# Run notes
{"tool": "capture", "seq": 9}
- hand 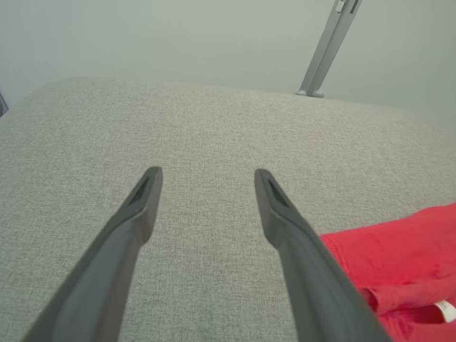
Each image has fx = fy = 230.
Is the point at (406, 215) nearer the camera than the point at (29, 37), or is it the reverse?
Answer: Closer: the point at (406, 215)
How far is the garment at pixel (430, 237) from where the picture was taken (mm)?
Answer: 235 millimeters from the camera.
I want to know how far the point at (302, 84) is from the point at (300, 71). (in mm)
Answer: It's about 43 millimeters.
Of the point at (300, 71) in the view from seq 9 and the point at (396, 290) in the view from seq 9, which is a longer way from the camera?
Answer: The point at (300, 71) in the view from seq 9 is further.
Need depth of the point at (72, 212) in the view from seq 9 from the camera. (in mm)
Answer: I'd estimate 196 millimeters.
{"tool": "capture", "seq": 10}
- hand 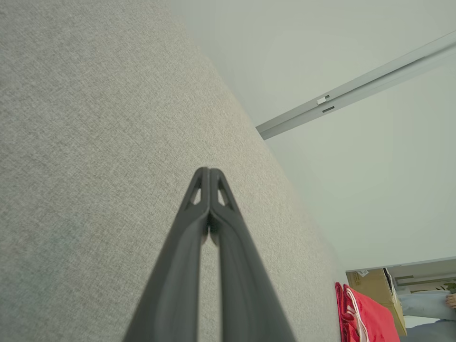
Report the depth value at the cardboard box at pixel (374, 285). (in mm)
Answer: 1229 millimeters from the camera.
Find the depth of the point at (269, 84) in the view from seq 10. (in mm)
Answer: I'd estimate 692 millimeters.
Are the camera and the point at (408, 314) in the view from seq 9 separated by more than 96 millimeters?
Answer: Yes.
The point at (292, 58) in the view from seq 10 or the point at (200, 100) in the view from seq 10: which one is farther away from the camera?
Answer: Looks like the point at (292, 58) in the view from seq 10.
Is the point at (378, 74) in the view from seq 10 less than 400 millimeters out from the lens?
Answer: No.
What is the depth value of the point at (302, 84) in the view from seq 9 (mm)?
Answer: 719 millimeters, roughly.
